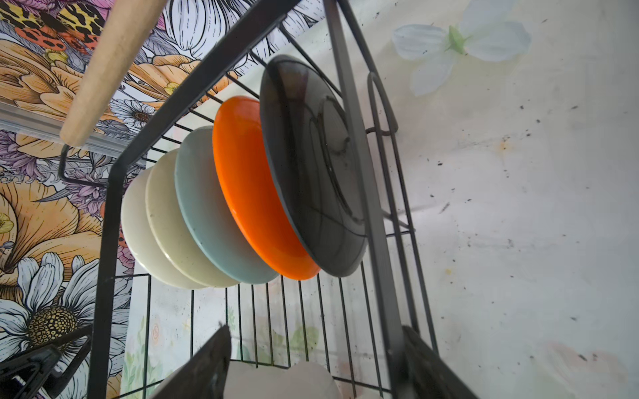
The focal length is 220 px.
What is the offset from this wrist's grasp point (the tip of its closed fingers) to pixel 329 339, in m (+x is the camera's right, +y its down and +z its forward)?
(0.019, 0.080, 0.149)

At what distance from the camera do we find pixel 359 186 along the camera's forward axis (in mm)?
76

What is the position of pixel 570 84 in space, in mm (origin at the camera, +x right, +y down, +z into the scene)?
(179, -83, 156)

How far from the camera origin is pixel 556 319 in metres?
0.15

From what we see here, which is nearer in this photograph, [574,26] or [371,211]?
[371,211]

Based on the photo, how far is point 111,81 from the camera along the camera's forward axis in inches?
6.42

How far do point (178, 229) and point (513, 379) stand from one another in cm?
27.0

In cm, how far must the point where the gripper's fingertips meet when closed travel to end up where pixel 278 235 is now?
5.7

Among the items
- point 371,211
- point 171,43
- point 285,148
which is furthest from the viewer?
point 171,43

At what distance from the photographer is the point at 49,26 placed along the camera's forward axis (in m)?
0.33

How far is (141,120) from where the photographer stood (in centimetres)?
56.2

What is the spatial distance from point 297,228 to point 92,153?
808mm

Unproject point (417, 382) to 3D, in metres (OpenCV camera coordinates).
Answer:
(0.034, 0.051, 0.071)

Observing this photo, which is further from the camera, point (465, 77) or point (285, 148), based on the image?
point (465, 77)

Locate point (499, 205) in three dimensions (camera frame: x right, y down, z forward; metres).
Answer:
(0.143, -0.004, 0.171)

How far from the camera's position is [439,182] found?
19.7cm

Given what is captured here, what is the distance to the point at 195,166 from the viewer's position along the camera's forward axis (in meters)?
0.16

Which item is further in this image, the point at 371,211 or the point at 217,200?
the point at 217,200

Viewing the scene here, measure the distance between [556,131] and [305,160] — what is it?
18.0 cm

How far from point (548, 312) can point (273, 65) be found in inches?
9.08

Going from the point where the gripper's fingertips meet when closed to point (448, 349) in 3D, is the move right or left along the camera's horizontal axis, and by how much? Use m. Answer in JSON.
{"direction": "right", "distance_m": 0.110}

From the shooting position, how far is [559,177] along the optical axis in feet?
0.50

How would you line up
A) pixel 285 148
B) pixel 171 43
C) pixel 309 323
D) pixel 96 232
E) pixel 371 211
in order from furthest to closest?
pixel 96 232, pixel 171 43, pixel 309 323, pixel 285 148, pixel 371 211

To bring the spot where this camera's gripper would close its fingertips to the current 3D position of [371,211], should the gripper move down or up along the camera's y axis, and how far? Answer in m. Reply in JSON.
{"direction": "up", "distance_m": 0.050}

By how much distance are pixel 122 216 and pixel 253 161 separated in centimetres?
16.8

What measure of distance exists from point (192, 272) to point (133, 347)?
1.841 ft

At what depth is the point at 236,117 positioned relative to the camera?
139mm
